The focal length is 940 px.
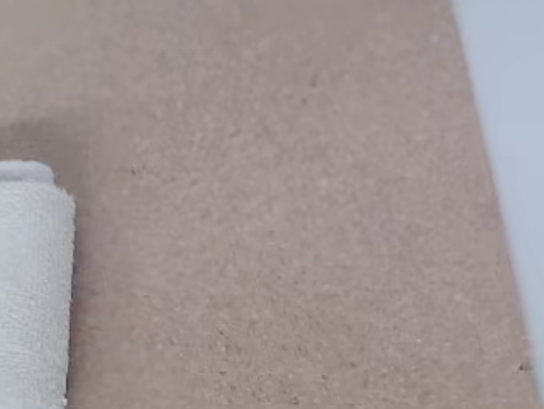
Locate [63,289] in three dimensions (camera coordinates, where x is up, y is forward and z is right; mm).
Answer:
(-30, 331, -77)

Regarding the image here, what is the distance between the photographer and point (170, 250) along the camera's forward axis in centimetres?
33.7

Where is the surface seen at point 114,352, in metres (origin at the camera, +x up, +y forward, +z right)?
(-0.052, 0.326, -0.057)

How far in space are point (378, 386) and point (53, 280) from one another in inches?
4.88

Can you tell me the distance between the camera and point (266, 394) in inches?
12.13

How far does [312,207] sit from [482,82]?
0.258 feet

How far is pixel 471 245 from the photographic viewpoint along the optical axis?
314mm

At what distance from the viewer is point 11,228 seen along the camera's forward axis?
0.34 m

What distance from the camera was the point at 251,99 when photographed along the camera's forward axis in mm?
355

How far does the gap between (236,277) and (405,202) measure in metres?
0.07

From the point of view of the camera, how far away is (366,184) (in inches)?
13.04

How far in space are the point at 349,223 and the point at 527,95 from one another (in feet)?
0.27

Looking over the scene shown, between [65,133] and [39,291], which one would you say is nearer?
[39,291]

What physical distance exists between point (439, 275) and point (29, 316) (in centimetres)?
14.8

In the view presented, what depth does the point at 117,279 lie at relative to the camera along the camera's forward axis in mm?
337

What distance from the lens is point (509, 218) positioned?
1.035 feet

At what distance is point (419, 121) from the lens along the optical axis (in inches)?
13.26

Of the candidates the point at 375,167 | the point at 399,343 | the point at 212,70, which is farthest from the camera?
the point at 212,70

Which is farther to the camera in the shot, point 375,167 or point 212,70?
point 212,70

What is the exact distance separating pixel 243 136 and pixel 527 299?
12.1 centimetres

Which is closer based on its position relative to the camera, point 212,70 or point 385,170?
point 385,170

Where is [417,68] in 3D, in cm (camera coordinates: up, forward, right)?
(5.1, 34.5, 5.4)

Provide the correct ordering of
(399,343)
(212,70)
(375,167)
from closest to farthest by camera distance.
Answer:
(399,343) → (375,167) → (212,70)
